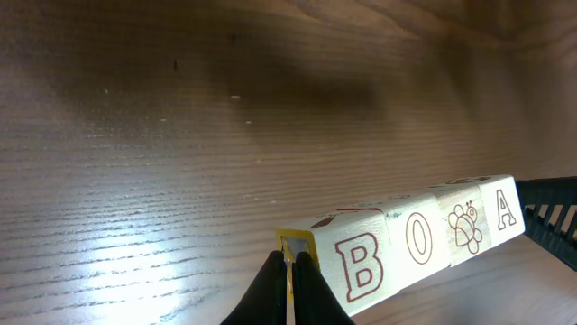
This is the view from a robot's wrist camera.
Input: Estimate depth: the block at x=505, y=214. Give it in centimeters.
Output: I'd estimate 13.7 cm.
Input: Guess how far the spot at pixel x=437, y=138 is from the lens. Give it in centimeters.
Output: 27.5 cm from the camera.
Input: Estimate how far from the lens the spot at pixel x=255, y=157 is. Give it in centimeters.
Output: Estimated at 19.4 cm.
